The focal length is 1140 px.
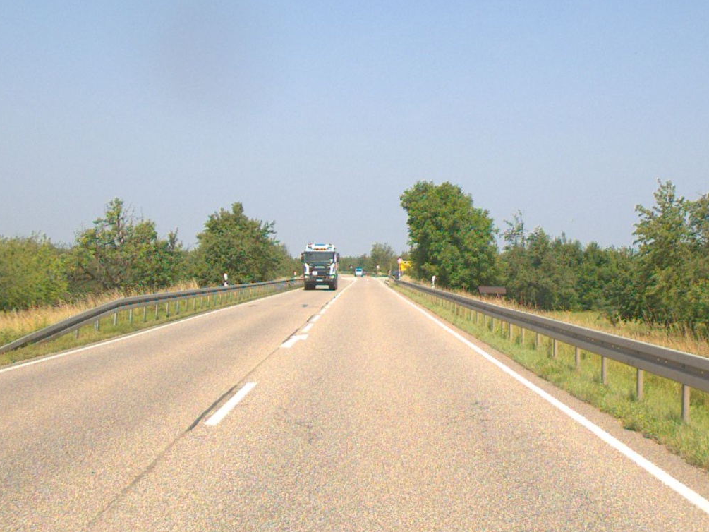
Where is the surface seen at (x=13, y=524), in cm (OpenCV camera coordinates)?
(-203, 147, 686)

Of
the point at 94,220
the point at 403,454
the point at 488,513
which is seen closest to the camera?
the point at 488,513

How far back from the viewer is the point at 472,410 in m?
12.5

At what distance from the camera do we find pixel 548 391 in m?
14.7

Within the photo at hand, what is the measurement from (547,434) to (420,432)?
121 centimetres

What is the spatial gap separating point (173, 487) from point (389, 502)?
1575 millimetres

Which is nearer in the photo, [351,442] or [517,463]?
[517,463]

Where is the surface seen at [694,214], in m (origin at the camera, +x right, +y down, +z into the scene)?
(21.19, -3.08, 70.19)

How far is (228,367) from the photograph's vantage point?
17.8m

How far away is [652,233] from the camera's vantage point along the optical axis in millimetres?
70939

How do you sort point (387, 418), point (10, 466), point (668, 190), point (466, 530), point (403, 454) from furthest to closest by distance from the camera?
point (668, 190) → point (387, 418) → point (403, 454) → point (10, 466) → point (466, 530)

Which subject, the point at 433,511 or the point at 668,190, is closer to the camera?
the point at 433,511

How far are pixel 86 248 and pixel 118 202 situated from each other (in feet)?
11.0

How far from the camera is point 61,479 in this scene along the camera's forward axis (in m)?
8.23

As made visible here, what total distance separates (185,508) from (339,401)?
20.2 feet

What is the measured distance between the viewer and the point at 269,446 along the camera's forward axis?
9891 mm

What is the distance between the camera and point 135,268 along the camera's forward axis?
206 ft

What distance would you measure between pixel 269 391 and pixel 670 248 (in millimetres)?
59370

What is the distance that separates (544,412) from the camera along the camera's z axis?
12.4 m

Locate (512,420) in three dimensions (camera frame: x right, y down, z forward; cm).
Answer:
(164, 152, 1173)

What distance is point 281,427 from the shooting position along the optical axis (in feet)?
36.3

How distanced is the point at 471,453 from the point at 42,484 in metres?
3.49

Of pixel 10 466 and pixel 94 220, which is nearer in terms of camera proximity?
pixel 10 466
